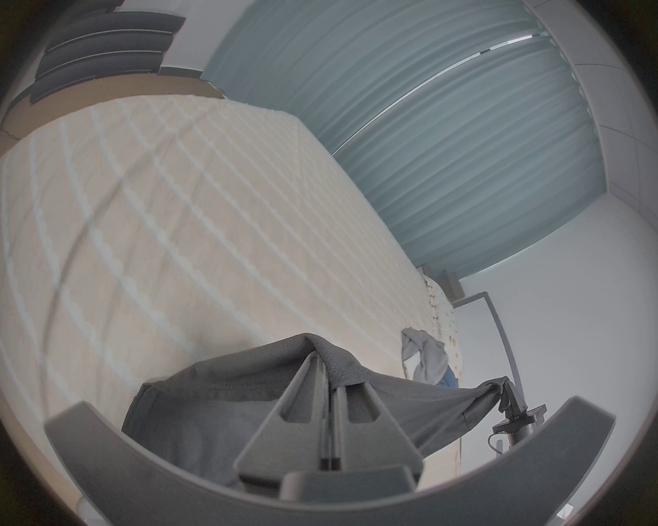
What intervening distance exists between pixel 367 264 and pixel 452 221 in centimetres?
117.1

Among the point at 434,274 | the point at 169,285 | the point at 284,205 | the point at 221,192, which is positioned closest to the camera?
the point at 169,285

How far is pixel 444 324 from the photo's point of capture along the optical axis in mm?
983

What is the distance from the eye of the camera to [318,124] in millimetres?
1127

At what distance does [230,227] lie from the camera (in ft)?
0.952

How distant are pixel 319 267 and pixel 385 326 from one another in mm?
303

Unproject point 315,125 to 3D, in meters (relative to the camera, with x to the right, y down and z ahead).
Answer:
(-0.094, -1.038, 1.139)

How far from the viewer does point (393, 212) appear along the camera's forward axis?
1.397m

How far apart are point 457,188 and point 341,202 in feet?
3.533

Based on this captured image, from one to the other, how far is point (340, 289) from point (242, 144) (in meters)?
0.485

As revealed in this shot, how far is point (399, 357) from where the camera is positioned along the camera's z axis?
0.525m

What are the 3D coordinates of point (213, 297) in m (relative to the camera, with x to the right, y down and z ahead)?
(-0.161, 0.049, 0.221)

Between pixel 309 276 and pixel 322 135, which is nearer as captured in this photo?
pixel 309 276

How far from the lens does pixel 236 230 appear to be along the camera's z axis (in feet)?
0.977

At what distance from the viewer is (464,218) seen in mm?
1244

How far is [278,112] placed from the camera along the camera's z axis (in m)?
0.736

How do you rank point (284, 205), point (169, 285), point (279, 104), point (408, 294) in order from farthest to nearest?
point (279, 104) > point (408, 294) > point (284, 205) > point (169, 285)

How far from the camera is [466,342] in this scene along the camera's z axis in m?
1.093

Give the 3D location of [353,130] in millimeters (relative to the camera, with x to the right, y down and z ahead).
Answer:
(187, -960, 1107)

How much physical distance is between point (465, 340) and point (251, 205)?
1.634 metres

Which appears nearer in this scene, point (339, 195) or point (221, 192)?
point (221, 192)

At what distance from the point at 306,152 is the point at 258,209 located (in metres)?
0.533
